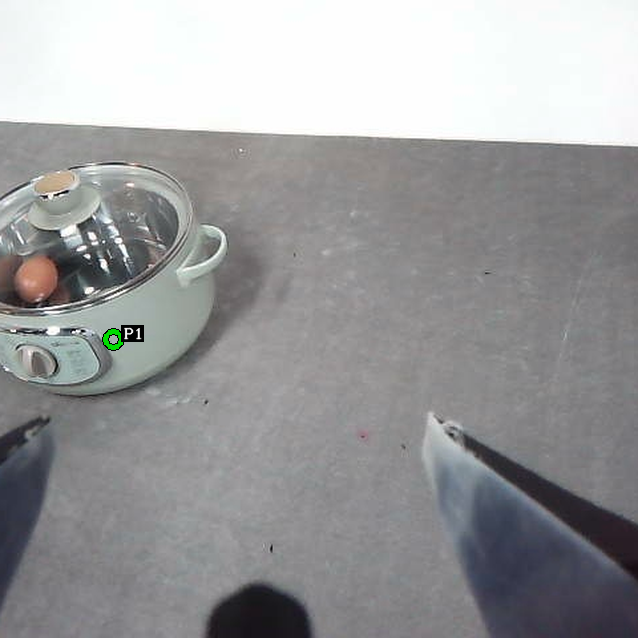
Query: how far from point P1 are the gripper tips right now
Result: 432 mm
